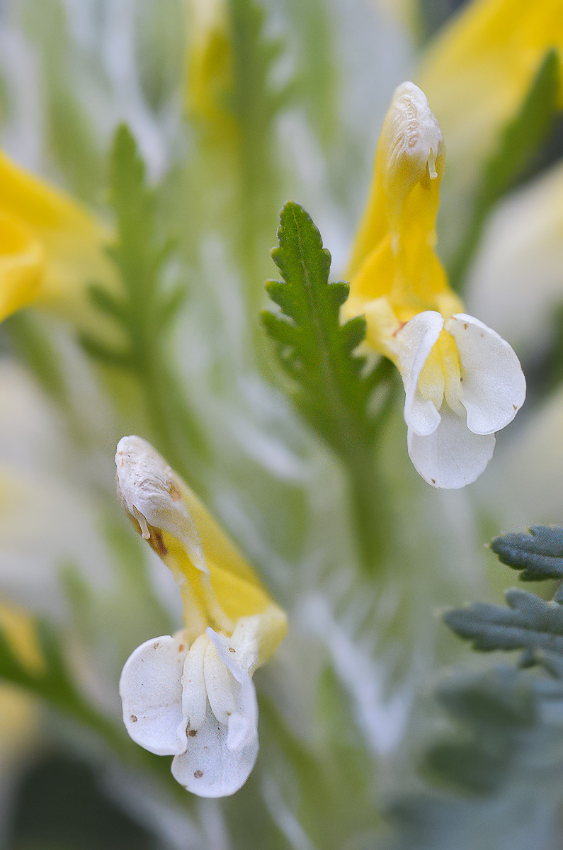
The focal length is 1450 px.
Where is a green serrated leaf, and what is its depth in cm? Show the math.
Position in the image: (329, 366)
Opposite edges: (283, 208), (380, 557)
Size in pixels = √((380 - 283)² + (557 - 208)²) = 362 px
True size ≈ 1.6 cm
Distance from the camera = focal length × true size / size in pixels = 1450 × 1.6 / 362 = 6.4 cm
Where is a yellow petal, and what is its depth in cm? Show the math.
Position in the image: (401, 225)
Opposite edges: (388, 355), (413, 85)
Size in pixels = √((413 - 388)² + (355 - 85)²) = 271 px
True size ≈ 1.2 cm
Distance from the camera = focal length × true size / size in pixels = 1450 × 1.2 / 271 = 6.4 cm
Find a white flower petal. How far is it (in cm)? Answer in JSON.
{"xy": [413, 366], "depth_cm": 5.7}
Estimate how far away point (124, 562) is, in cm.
8.9
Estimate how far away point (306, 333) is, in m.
0.061
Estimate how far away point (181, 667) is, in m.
0.059
